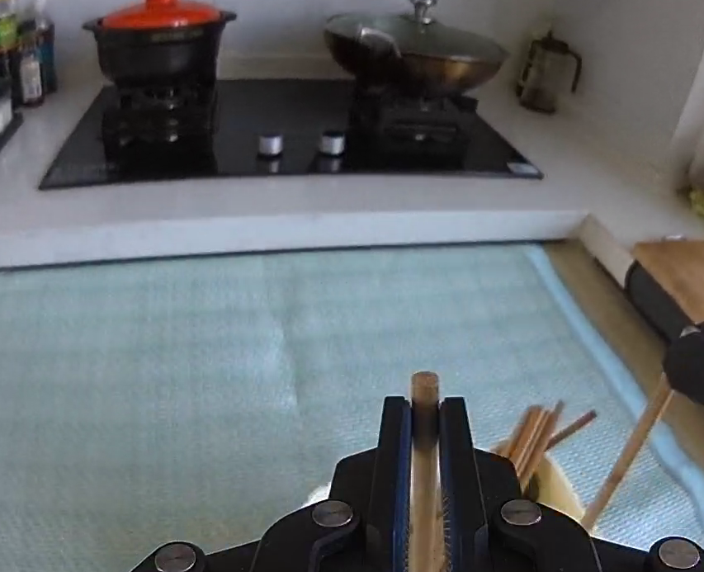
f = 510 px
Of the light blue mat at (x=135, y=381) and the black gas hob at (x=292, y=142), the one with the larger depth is the black gas hob.
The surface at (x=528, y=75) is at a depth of 105 cm.
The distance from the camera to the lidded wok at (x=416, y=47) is 69 cm.
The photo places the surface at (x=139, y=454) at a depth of 40 cm.
